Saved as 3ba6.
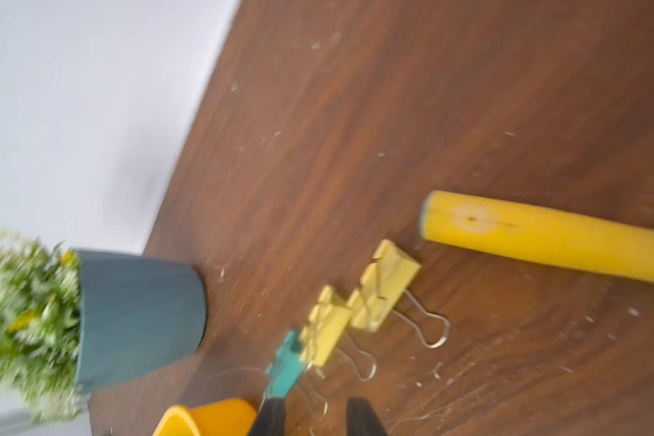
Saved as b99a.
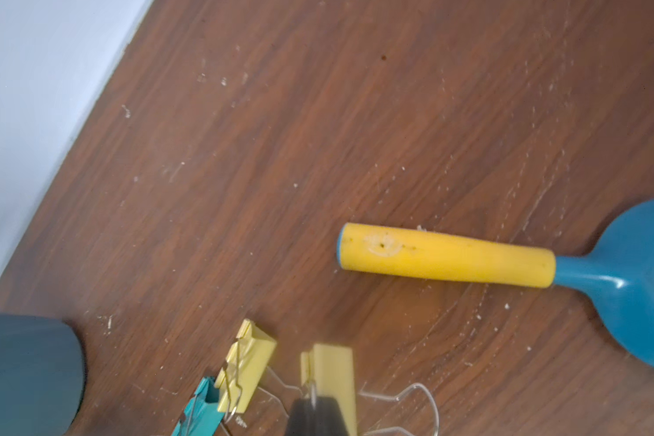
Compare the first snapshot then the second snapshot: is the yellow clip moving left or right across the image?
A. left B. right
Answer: A. left
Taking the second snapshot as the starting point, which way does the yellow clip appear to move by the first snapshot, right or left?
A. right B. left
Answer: A. right
